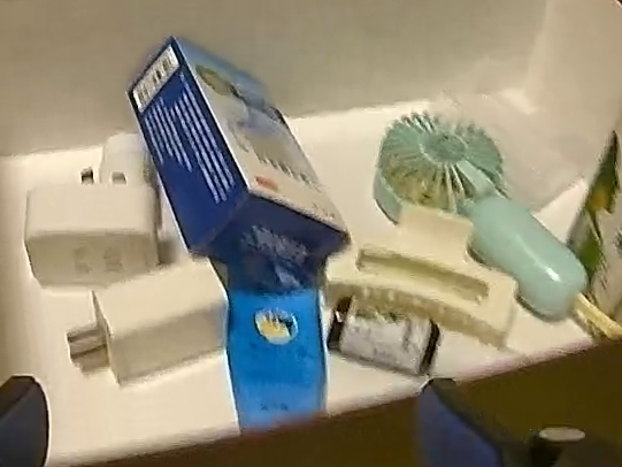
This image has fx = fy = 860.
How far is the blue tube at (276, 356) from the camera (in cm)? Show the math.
Physical span ~ 4.3 cm
Edges: (227, 360), (324, 354)
Span in pixels = sqrt((324 - 227)**2 + (360 - 354)**2) = 97 px
Depth = focal length * physical span / span in pixels = 860 * 4.3 / 97 = 38.1 cm
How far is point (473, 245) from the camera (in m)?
0.40
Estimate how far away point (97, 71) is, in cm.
42.1
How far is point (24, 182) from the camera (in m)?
0.44
